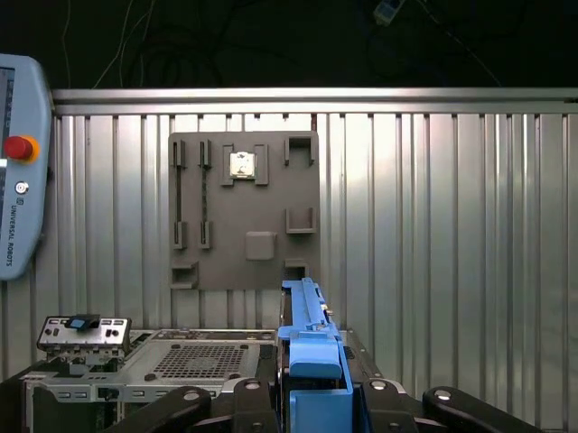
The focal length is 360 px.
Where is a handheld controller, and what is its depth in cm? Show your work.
Position in the image: (19, 163)
Endpoints: (26, 56), (26, 270)
Span in pixels = 270 − 56 = 214 px
Real span ≈ 28.0 cm
Depth = focal length × real span ÷ span in pixels = 360 × 28.0 ÷ 214 = 47.1 cm
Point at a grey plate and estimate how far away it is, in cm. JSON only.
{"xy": [244, 212], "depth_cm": 48.6}
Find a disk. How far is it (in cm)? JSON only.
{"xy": [312, 348], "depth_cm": 12.6}
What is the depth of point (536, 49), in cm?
132.5
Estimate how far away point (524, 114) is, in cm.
49.9
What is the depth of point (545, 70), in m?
1.329
